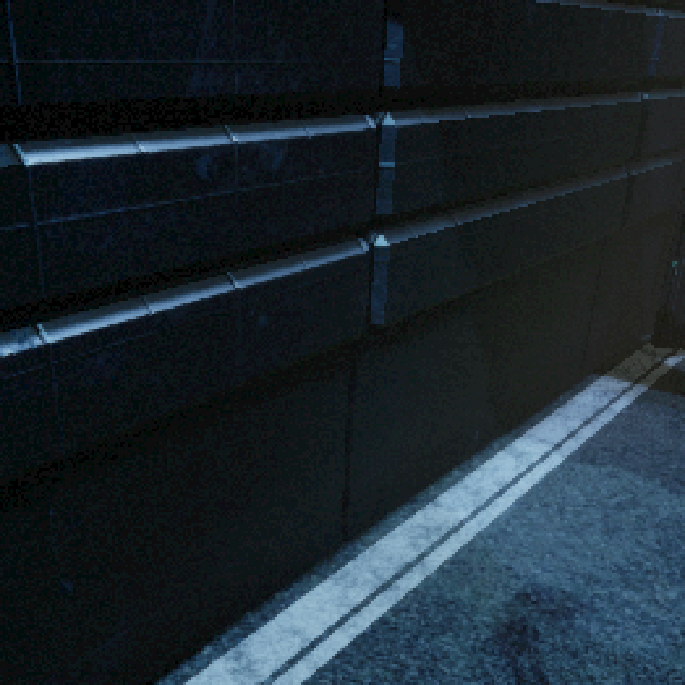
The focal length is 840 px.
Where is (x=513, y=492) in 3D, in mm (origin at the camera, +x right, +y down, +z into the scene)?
(1928, 1744, 9359)

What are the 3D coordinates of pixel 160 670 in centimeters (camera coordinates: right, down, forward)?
(-142, 257, 619)

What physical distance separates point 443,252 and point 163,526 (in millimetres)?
3660

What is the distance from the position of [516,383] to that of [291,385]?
15.4 ft

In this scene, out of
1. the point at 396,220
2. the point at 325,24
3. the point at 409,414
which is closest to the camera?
the point at 325,24

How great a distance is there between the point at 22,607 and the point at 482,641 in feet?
12.4

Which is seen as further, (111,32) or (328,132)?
(328,132)

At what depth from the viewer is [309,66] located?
229 inches

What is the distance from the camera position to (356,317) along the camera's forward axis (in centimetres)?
695

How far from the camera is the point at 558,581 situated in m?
7.74

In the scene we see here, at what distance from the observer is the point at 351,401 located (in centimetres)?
763

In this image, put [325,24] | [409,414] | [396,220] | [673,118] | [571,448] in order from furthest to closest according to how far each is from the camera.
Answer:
[673,118], [571,448], [409,414], [396,220], [325,24]

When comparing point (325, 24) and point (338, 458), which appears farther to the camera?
point (338, 458)

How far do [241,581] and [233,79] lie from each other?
388 centimetres

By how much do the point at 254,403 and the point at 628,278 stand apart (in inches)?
343

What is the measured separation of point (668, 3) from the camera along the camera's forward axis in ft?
38.4

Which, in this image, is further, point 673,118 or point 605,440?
point 673,118

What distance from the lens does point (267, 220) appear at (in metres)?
5.80

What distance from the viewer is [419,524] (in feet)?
28.3

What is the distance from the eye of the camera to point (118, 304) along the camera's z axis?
16.4ft

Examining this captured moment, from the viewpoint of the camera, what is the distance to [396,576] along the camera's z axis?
7.71 m

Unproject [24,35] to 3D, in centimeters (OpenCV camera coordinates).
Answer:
(-149, -140, 412)

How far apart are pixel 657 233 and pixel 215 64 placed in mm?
10605
